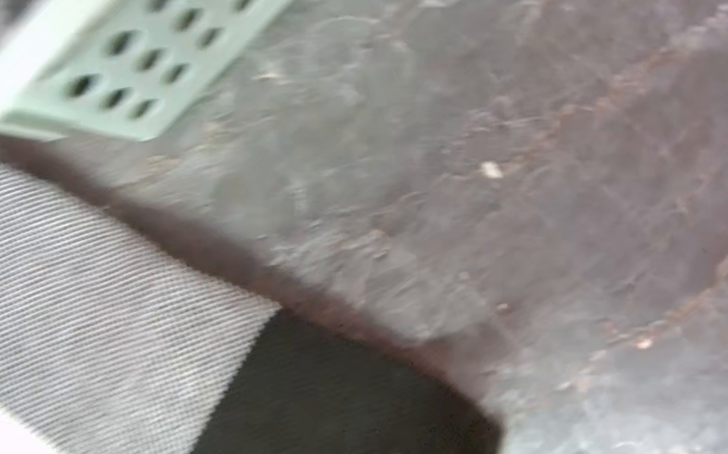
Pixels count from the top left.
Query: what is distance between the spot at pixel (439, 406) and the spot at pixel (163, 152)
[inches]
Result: 5.0
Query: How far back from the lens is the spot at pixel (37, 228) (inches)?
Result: 7.3
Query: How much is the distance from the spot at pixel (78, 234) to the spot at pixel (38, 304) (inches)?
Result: 1.1
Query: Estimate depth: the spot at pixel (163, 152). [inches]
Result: 7.3
